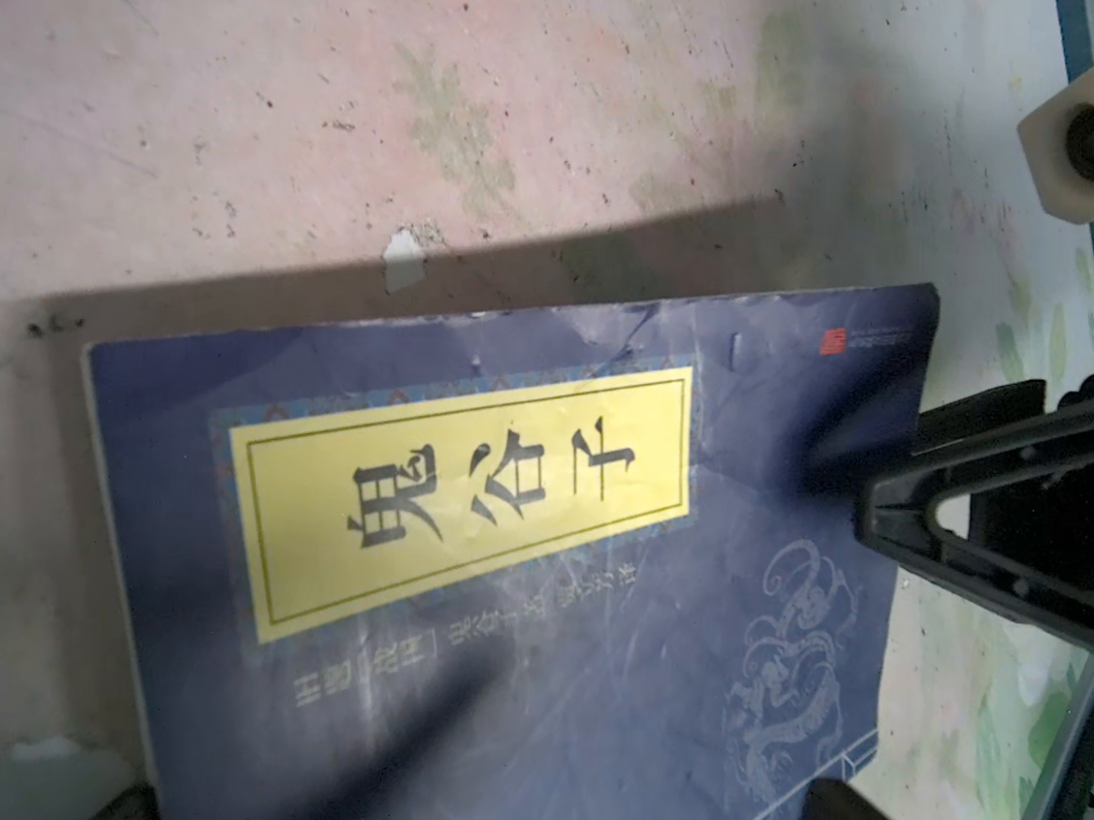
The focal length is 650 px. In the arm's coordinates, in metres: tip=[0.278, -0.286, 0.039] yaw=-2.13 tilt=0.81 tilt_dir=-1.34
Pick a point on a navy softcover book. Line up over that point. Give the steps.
Navy softcover book: at (506, 592)
Going straight down, the gripper lands at: (427, 785)
Offset right in the picture: about 0.013 m
Offset up in the picture: about 0.027 m
Picture right, in the arm's axes = (cos(yaw), sin(yaw)) = (cos(-2.13), sin(-2.13)) = (-0.531, -0.848)
Picture up, in the arm's axes = (-sin(yaw), cos(yaw)) = (0.848, -0.531)
Move = offset right * picture right + offset up * picture up = 0.013 * (-0.531, -0.848) + 0.027 * (0.848, -0.531) = (0.016, -0.025) m
Target = tip + move = (0.278, -0.286) + (0.016, -0.025) = (0.294, -0.311) m
Distance to move = sqrt(0.016^2 + (-0.025)^2) = 0.030 m
Lined up before moving (within 0.02 m)? 0.030 >= 0.02, so no
